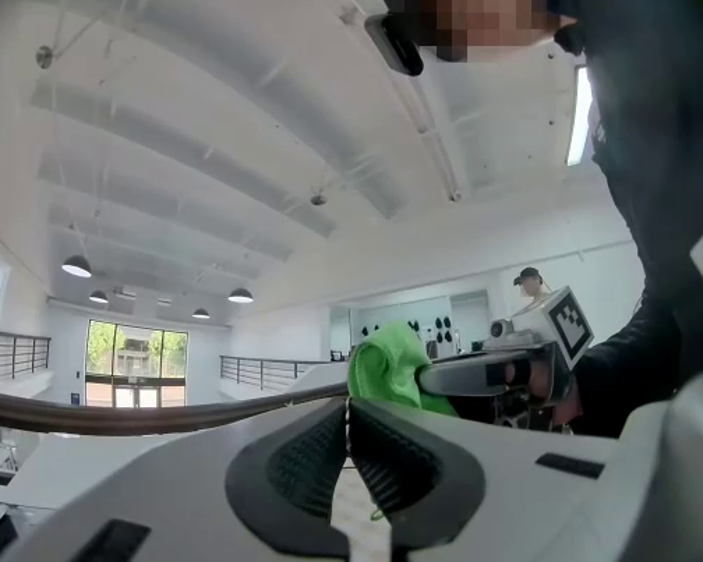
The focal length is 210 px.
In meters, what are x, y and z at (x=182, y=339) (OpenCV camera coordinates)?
(-4.933, 1.637, 5.010)

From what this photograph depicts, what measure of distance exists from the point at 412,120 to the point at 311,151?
1.20 m

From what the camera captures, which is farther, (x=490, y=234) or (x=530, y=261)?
(x=490, y=234)

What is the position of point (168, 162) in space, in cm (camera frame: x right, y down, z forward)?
(-255.6, -173.1, 222.1)

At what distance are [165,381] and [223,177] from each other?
5.84 metres

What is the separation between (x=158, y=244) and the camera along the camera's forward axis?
3.45 meters

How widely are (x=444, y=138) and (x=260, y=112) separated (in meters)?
2.05

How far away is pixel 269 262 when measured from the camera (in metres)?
4.89

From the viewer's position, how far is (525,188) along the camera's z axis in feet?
8.49

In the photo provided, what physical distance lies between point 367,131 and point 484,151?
1539mm

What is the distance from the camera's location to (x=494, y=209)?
2.79 meters

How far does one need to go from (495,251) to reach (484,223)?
46.4cm

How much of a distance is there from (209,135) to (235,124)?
0.42m

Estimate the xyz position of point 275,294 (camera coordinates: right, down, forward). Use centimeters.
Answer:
(-181.1, 32.0, 486.0)

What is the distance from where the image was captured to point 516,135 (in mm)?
1992

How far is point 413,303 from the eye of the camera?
489.5 centimetres

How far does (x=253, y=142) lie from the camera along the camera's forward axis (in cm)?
234.4

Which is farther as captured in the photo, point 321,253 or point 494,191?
point 321,253

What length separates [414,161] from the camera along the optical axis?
2.65 m

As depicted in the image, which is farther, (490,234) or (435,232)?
(435,232)

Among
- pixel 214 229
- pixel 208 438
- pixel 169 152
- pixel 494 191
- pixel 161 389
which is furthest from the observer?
pixel 161 389

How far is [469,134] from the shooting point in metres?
2.11

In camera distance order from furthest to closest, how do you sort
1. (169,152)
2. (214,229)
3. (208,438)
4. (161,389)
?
1. (161,389)
2. (214,229)
3. (169,152)
4. (208,438)
